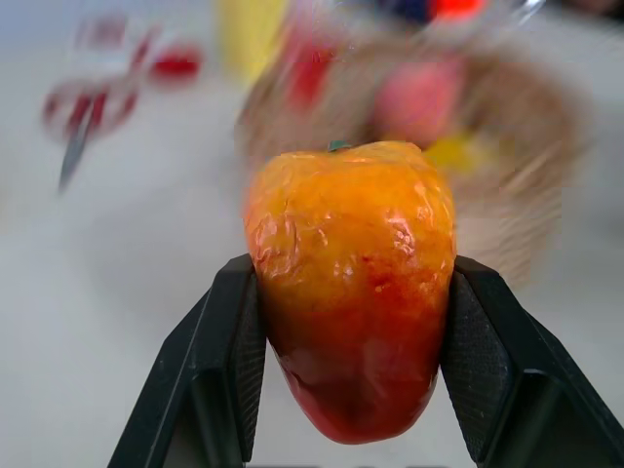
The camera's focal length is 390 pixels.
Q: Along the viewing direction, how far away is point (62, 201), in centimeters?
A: ~31.2 cm
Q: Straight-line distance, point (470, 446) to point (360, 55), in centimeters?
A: ~28.0 cm
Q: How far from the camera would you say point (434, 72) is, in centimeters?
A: ~27.5 cm
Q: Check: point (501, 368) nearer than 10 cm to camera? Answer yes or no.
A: Yes
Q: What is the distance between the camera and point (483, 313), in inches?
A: ~2.7 in
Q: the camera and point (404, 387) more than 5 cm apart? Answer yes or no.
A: Yes
